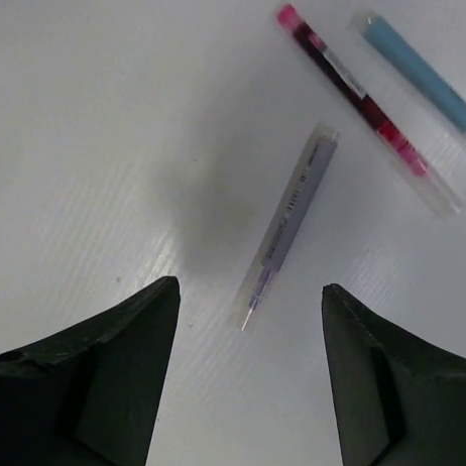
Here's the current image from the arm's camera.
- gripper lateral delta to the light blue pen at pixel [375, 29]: right 6.1 centimeters
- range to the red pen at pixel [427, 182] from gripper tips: 13.1 centimeters
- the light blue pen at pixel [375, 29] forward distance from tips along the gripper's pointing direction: 12.9 centimeters
